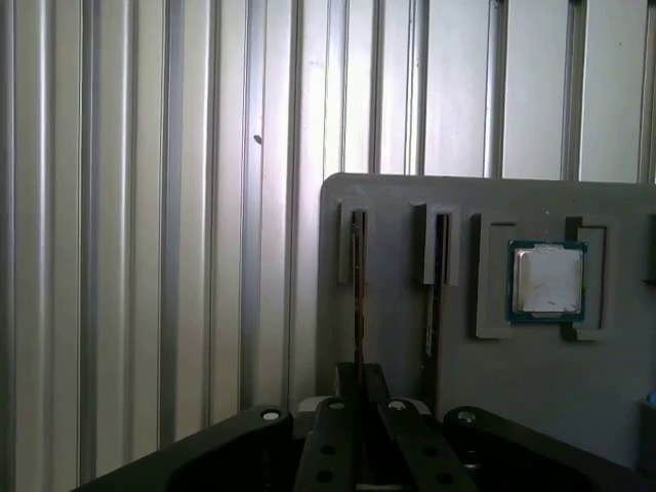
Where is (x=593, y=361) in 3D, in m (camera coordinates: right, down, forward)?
(0.130, 0.054, 0.196)

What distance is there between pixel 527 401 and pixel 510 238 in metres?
0.08

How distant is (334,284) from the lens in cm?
19.4

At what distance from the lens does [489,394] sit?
19.6 cm

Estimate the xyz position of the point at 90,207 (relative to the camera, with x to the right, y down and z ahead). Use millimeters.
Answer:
(-117, -21, 197)

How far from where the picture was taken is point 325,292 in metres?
0.20

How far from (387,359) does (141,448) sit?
13.1cm

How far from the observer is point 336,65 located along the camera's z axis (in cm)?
19.7

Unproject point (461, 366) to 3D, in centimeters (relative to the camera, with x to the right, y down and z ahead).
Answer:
(6.4, 5.6, 19.5)

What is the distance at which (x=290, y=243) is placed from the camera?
19.9 cm

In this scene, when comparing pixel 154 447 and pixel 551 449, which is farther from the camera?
pixel 154 447

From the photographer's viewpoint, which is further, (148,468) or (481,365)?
(481,365)

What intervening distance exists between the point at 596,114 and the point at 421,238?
114 millimetres

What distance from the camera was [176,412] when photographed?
201 millimetres

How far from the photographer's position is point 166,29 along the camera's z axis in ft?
0.64

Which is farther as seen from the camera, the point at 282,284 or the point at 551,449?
the point at 282,284

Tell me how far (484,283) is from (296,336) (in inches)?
3.64

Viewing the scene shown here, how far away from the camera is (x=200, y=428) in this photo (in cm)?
20.2

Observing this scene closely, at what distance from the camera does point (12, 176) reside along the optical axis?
19.6 cm

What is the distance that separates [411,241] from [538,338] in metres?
0.08

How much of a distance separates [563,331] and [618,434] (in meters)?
0.06
